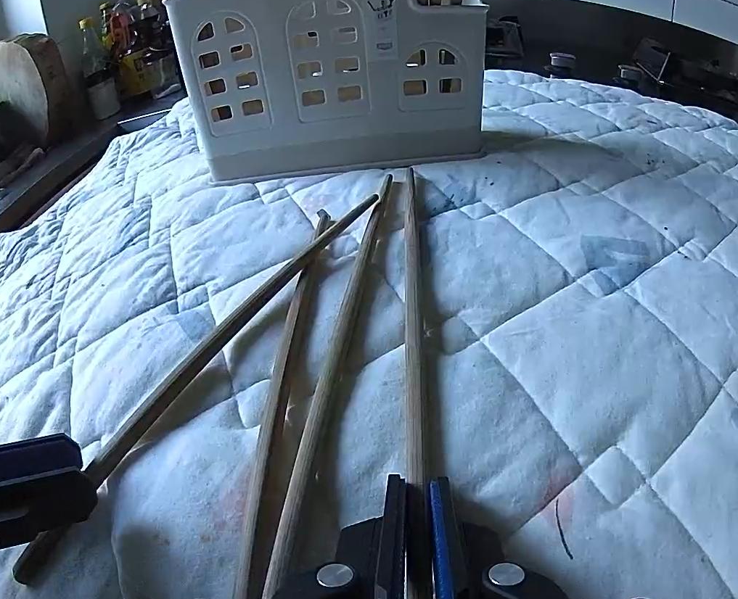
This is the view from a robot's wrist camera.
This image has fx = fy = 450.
Question: what is distance of the quilted cloth at pixel 667,335 to the camera
Report lengths in cm. Number only.
Answer: 15.7

Question: I'd like to know the distance between the spot at 326,289 and the spot at 551,294. Report lengths in cm. Number only.
Answer: 9.8

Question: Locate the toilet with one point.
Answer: Can't see any toilet.

Question: Give a pixel on the white holder, and its distance along the optical axis in cm.
Answer: 334,88, 25.8 cm

Question: the depth at the spot at 522,149, in cm? Number only.
Answer: 30.2

